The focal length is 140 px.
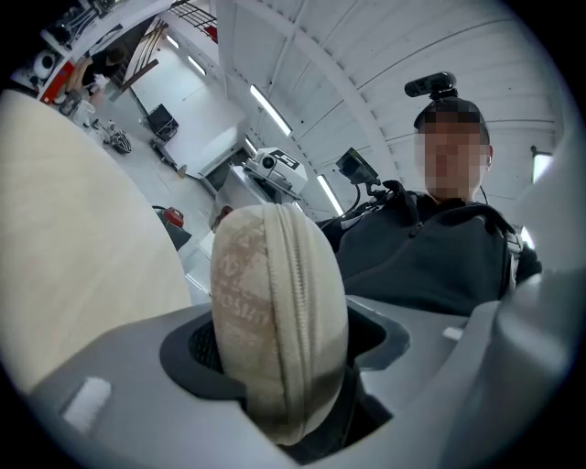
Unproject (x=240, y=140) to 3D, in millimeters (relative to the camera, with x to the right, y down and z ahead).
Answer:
(-2033, -3773, 4998)

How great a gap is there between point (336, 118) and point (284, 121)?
35.68 inches

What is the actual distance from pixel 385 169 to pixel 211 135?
4630 millimetres

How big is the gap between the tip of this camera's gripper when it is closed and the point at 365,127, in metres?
2.05

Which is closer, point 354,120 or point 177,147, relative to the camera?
point 354,120

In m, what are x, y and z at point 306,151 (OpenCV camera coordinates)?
(0.401, -1.878, 2.994)

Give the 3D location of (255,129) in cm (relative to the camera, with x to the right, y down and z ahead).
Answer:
(-113.4, -346.5, 404.1)

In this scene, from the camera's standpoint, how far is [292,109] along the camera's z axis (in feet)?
7.28

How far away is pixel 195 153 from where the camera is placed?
345.2cm

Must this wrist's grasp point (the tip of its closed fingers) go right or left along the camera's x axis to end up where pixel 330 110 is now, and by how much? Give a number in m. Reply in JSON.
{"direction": "right", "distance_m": 0.623}

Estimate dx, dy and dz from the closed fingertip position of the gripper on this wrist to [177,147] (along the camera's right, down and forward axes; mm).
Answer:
(-3431, -2628, 3041)

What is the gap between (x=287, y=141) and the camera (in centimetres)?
305.8

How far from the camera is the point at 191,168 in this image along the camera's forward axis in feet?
12.89

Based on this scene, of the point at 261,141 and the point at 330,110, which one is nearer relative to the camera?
the point at 330,110

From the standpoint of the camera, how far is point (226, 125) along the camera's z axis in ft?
11.42

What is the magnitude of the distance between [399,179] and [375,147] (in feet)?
1.92

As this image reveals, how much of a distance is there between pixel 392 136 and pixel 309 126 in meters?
1.58

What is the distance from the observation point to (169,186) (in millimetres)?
2654

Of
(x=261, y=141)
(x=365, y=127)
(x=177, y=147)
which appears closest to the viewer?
(x=365, y=127)

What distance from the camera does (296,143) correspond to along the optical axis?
3.04 m

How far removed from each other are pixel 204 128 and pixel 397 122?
4.80 m

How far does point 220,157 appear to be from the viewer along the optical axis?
506.6 centimetres

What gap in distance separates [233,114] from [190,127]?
4.517 ft

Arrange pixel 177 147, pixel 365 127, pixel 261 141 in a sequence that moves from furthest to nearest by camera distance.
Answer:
pixel 261 141
pixel 177 147
pixel 365 127

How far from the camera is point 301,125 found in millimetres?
2401
